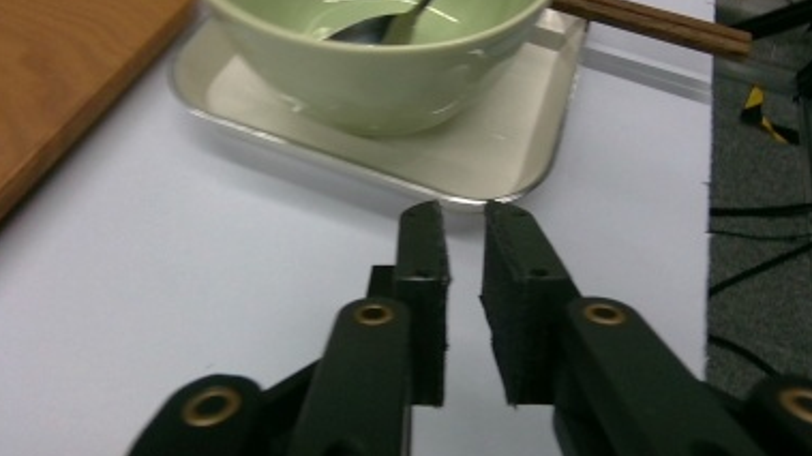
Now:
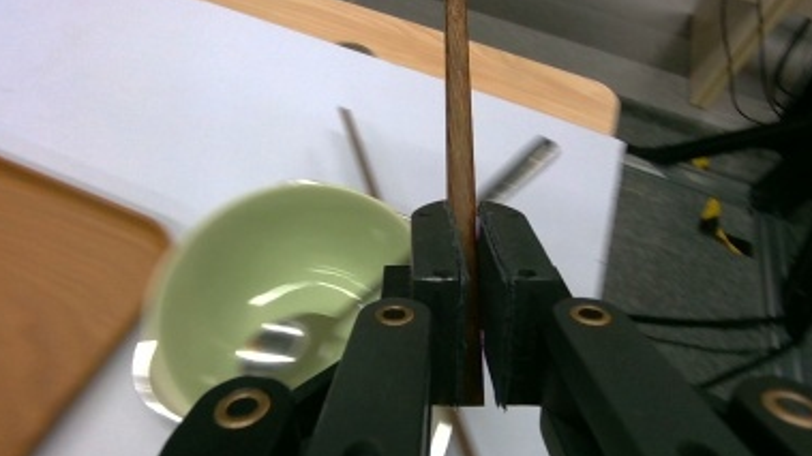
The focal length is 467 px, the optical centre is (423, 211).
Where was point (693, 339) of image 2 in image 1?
[737, 227]
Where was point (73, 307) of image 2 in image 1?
[79, 38]
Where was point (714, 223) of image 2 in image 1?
[758, 113]
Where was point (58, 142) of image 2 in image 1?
out of view
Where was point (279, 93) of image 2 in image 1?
out of view
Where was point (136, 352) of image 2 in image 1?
[160, 82]
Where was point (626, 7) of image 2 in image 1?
out of view
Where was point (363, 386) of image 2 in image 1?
on the gripper
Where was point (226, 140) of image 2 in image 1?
out of view
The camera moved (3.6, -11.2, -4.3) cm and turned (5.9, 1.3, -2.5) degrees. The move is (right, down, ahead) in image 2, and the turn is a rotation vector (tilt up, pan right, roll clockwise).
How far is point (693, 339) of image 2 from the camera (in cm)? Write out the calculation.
Match in image 1: (737, 227)
Lens distortion: small
With the camera's turn undone = (737, 227) rotated by (-5.9, -1.3, 2.5) degrees = (723, 288)
Disparity in y = 288 - 339 = -51 px
Pixels from centre = 288 - 211 = 77 px
Depth = (focal length * move down - pixels from centre * move ahead) / disparity = (467 * (-11.2) - 77 * (-4.3)) / (-51) = (-5230.4 - (-331.1)) / (-51) = -4899.3 / (-51) = 96.1 cm
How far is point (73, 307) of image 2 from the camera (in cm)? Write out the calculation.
Match in image 1: (79, 38)
Lens distortion: small
With the camera's turn undone = (79, 38) rotated by (-5.9, -1.3, 2.5) degrees = (81, 74)
Disparity in y = 74 - 307 = -233 px
Pixels from centre = 74 - 211 = -137 px
Depth = (focal length * move down - pixels from centre * move ahead) / disparity = (467 * (-11.2) - (-137) * (-4.3)) / (-233) = (-5230.4 - 589.1) / (-233) = -5819.5 / (-233) = 25.0 cm
